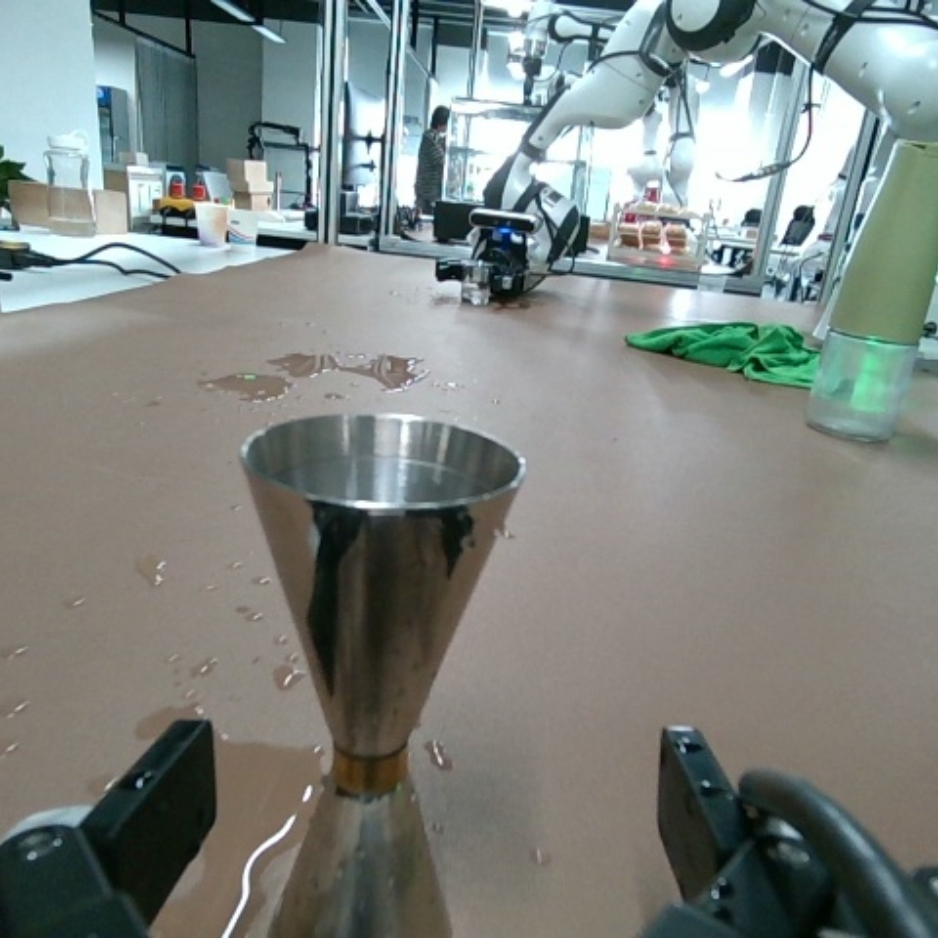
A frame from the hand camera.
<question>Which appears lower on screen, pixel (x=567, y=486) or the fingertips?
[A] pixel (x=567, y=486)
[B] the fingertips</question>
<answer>B</answer>
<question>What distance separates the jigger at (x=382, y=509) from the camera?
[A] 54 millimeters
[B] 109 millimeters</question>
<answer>B</answer>
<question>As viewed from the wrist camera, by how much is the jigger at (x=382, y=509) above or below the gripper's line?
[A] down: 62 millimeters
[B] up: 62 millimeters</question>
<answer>B</answer>
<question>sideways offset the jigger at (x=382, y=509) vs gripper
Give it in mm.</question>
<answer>Left: 4 millimeters.</answer>
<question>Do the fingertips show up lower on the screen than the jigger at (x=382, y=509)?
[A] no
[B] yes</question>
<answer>B</answer>
